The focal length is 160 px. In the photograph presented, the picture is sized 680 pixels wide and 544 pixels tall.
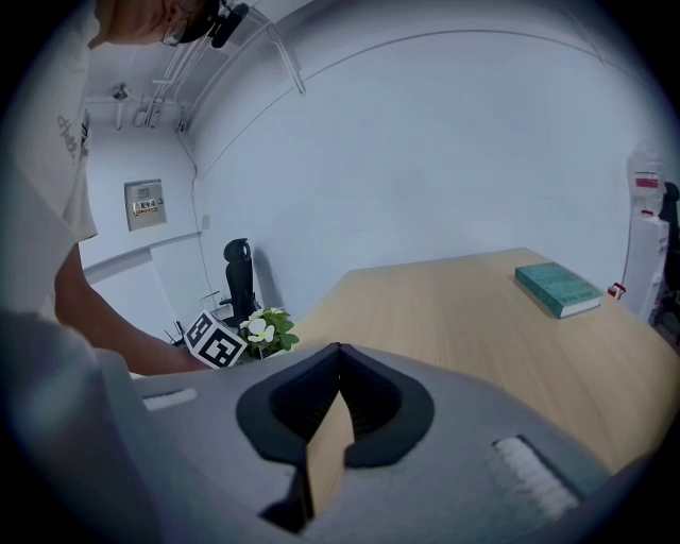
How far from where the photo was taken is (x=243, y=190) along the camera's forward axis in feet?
3.85

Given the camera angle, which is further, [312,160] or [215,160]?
[215,160]

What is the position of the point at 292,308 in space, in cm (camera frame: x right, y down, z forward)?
(-43.6, 37.3, 139.1)

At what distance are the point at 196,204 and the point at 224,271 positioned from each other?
2.965ft

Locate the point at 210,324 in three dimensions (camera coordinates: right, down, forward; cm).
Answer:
(-19.7, 8.7, 19.6)

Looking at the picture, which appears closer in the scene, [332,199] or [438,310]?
[438,310]

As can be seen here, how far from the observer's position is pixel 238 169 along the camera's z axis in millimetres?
1131

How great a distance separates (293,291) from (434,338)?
1.17 m

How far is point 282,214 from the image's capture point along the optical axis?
3.608ft

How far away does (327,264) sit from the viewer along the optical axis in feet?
3.56

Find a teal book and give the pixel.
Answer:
[558, 290]

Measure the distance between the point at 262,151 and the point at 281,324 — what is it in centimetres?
128.8

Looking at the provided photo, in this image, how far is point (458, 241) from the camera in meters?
0.71

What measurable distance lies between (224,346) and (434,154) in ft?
3.36

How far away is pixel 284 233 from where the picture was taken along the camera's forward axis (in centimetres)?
114.6

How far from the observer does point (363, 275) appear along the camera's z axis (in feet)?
2.68

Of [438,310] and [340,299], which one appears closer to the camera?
[438,310]

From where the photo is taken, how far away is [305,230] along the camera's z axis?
3.497 ft
